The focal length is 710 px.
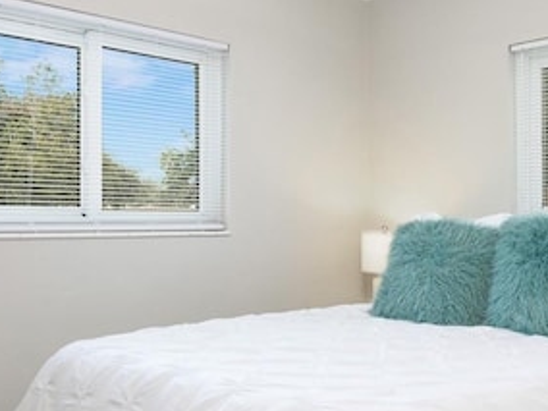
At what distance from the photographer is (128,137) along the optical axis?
358 cm

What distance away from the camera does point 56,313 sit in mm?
3199

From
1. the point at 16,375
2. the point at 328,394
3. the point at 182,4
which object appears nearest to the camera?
the point at 328,394

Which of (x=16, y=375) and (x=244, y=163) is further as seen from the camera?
(x=244, y=163)

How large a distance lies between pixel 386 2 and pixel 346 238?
1.47 meters

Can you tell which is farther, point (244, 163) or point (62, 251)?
point (244, 163)

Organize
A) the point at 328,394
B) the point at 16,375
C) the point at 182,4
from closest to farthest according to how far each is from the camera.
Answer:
the point at 328,394
the point at 16,375
the point at 182,4

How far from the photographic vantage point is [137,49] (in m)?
3.59

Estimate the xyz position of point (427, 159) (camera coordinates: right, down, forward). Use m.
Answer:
(0.89, -0.27, 4.03)

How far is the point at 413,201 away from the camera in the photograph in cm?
409

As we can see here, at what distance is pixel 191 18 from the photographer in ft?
12.0

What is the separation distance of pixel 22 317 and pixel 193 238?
0.88 m

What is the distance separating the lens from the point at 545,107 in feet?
11.6

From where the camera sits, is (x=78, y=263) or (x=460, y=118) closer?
(x=78, y=263)

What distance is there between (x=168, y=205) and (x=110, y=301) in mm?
596

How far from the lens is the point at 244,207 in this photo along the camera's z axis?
3.82 metres

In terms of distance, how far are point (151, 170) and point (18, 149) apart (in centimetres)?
64

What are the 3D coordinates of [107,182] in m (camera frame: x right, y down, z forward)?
(-0.77, -0.11, 3.49)

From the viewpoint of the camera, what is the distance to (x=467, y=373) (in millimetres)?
1837

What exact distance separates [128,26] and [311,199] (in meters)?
1.36

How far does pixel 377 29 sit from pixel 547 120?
1.33 m

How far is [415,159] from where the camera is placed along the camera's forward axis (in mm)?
4098

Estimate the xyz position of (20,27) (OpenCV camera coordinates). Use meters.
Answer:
(-1.07, -0.76, 3.24)
